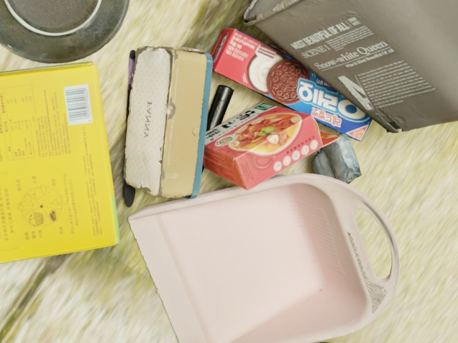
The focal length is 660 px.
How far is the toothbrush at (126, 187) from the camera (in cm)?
79.0
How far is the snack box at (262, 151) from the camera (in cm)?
75.1
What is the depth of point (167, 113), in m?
0.722
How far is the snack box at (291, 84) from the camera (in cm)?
79.2
